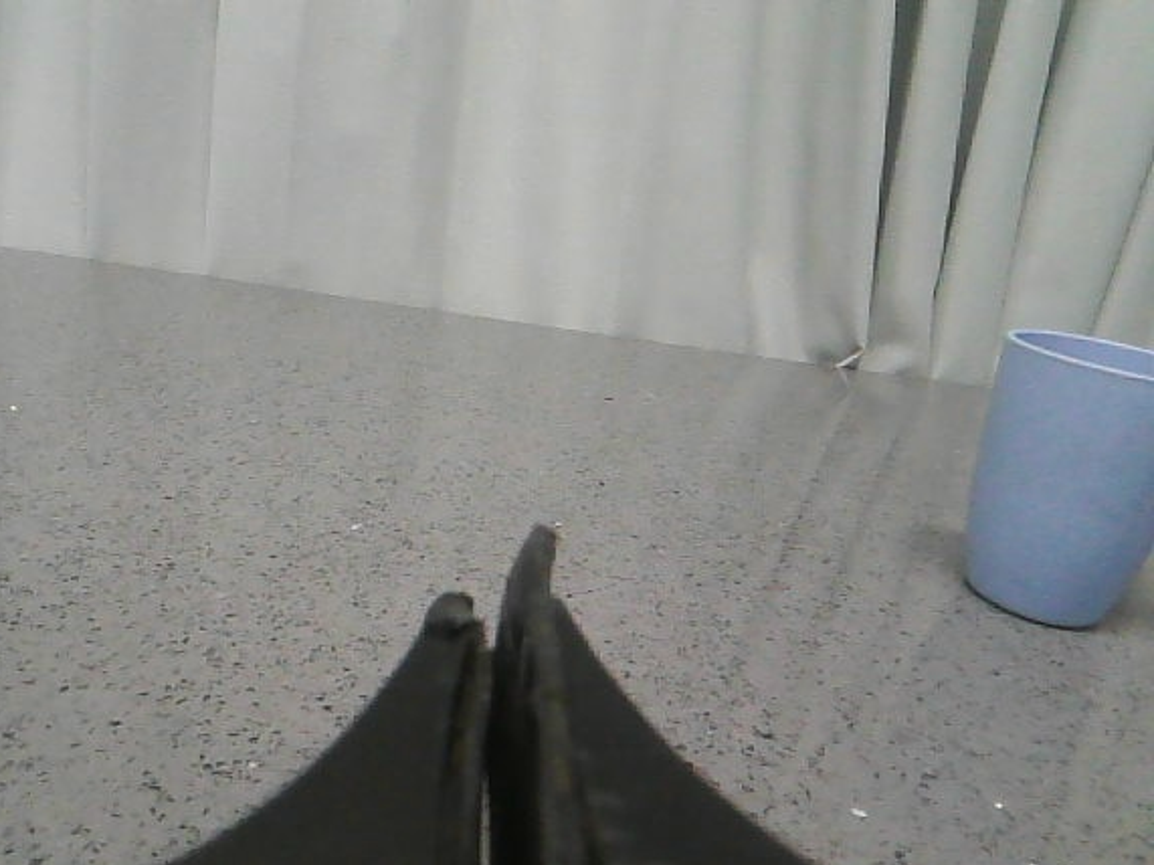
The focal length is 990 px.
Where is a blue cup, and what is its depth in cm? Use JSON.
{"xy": [1062, 496], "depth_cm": 37.3}
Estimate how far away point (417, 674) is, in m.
0.100
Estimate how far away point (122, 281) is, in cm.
72.4
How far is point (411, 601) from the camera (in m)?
0.339
